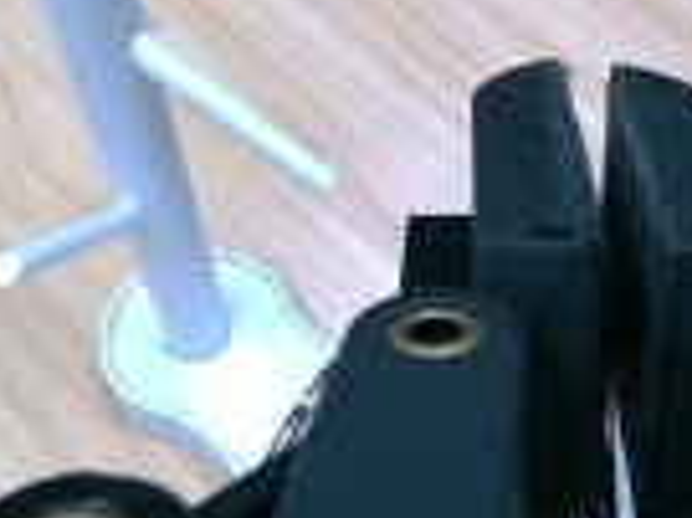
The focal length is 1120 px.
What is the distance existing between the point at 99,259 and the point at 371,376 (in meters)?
0.328

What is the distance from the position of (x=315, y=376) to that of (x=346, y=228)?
66 mm

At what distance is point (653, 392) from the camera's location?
80mm

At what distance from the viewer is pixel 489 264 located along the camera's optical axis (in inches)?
3.19

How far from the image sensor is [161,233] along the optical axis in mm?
299

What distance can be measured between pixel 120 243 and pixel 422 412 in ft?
1.096

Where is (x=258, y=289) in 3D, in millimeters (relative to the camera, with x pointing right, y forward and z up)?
(-26, 360, -9)

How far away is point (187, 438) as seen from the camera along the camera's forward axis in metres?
0.341

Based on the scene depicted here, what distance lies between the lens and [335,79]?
423 millimetres

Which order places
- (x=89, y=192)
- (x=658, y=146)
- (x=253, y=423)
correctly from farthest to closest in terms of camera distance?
(x=89, y=192) → (x=253, y=423) → (x=658, y=146)

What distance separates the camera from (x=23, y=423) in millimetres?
357

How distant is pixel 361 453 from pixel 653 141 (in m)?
0.042

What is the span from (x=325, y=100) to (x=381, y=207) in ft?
0.182

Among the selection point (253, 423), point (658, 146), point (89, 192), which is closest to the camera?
point (658, 146)

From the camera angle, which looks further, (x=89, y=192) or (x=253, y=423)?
(x=89, y=192)

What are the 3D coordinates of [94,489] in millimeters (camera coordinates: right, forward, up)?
(-13, 66, -12)

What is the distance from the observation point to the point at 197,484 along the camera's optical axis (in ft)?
1.111

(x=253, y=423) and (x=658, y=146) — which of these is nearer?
(x=658, y=146)

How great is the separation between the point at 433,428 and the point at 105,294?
32.5cm

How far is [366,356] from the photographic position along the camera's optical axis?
0.238ft

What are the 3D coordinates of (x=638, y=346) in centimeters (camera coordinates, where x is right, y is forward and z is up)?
(2.2, 8.4, -0.7)

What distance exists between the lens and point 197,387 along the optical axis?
1.120 feet
